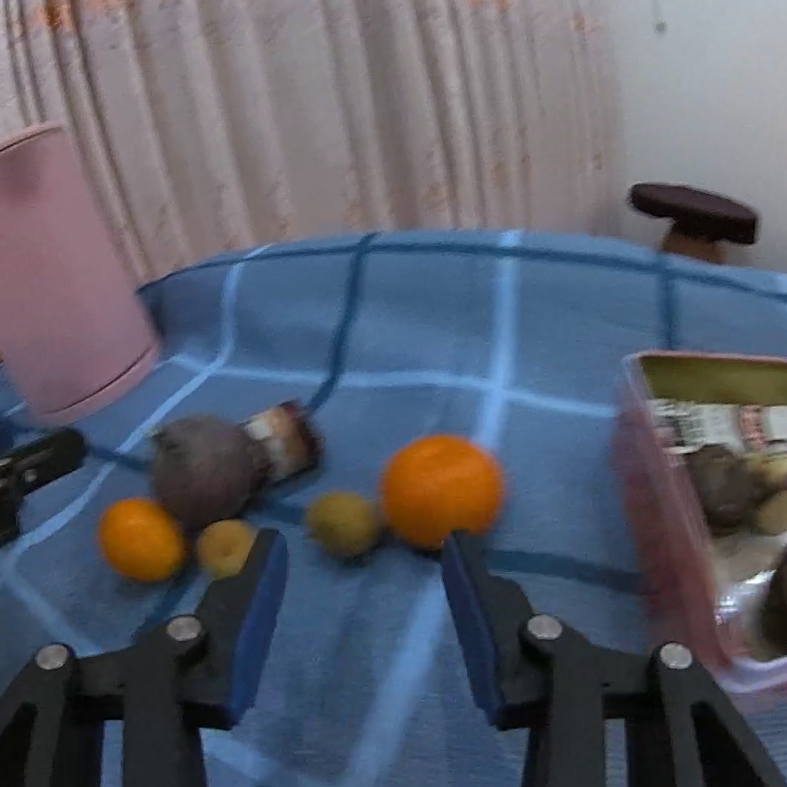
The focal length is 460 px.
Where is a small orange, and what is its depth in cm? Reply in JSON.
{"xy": [442, 483], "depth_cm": 16.1}
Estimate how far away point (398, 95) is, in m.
1.029
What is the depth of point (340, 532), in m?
0.168
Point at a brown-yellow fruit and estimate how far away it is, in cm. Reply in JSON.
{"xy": [343, 521], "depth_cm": 16.9}
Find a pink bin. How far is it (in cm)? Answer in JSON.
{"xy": [66, 322], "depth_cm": 28.1}
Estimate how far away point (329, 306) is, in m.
0.309
